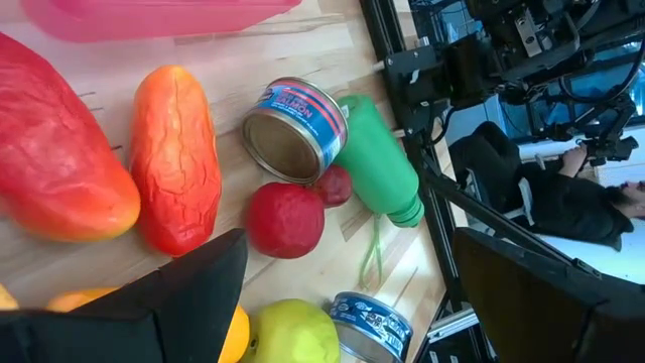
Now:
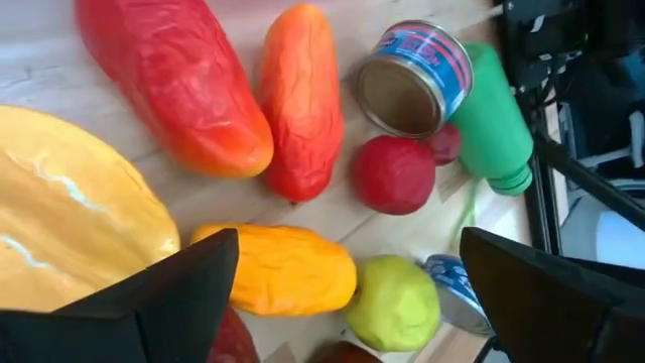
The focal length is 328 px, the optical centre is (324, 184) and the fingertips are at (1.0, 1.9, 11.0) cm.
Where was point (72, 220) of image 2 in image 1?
out of view
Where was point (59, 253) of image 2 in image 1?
out of view
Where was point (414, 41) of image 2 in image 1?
[288, 96]
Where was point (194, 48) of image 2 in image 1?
[32, 111]
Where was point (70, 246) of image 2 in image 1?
out of view
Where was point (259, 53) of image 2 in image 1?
[132, 112]
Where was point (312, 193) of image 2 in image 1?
[191, 246]
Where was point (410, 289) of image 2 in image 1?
[305, 333]
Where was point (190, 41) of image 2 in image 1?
[28, 104]
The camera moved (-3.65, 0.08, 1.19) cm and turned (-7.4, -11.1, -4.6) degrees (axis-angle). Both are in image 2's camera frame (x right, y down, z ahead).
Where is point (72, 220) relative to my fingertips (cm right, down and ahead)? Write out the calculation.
Match in image 1: out of view, so can't triangulate
Depth ~ 12.5 cm
Right of the camera = (x - centre x) * depth / focal length = (72 - 324) * 12.5 / 328 = -9.6 cm
Down from the camera = (y - centre y) * depth / focal length = (220 - 184) * 12.5 / 328 = 1.4 cm
Offset = (right, down, depth) - fingertips = (-9.6, 1.4, 12.5) - (1.0, 1.9, 11.0) = (-10.6, -0.5, 1.5) cm
Between the fingers? no
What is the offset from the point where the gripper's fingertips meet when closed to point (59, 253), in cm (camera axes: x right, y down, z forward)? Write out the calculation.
Match in image 1: out of view, so can't triangulate
Depth ~ 12.0 cm
Right of the camera = (x - centre x) * depth / focal length = (59 - 324) * 12.0 / 328 = -9.7 cm
Down from the camera = (y - centre y) * depth / focal length = (253 - 184) * 12.0 / 328 = 2.5 cm
Offset = (right, down, depth) - fingertips = (-9.7, 2.5, 12.0) - (1.0, 1.9, 11.0) = (-10.7, 0.6, 1.0) cm
Between the fingers? no
